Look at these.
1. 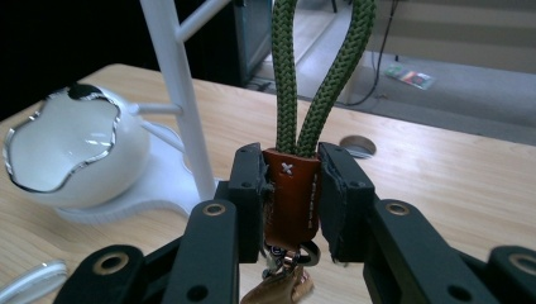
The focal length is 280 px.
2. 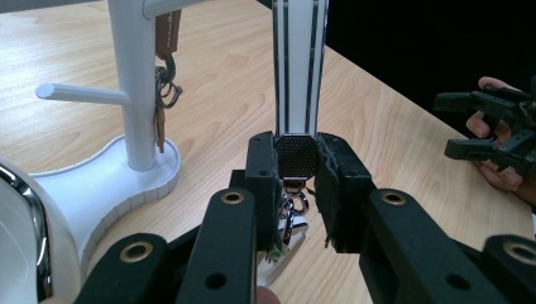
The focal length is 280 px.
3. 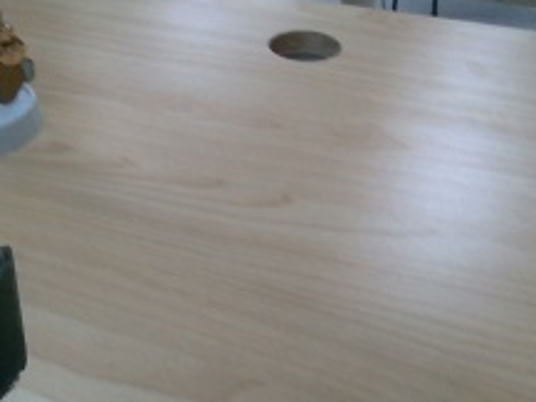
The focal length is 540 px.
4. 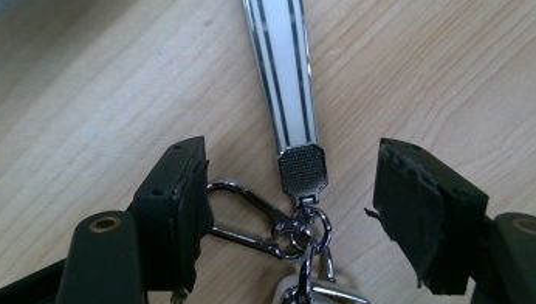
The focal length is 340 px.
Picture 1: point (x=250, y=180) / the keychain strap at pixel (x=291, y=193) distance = 0.020 meters
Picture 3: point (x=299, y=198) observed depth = 0.250 meters
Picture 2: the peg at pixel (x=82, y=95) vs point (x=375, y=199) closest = Point (x=375, y=199)
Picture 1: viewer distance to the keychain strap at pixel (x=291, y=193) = 0.090 meters
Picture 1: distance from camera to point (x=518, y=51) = 1.140 meters
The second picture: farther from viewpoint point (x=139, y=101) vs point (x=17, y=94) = Point (x=17, y=94)
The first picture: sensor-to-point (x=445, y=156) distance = 0.360 meters
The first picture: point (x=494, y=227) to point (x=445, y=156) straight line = 0.106 meters
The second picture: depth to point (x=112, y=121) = 0.241 meters
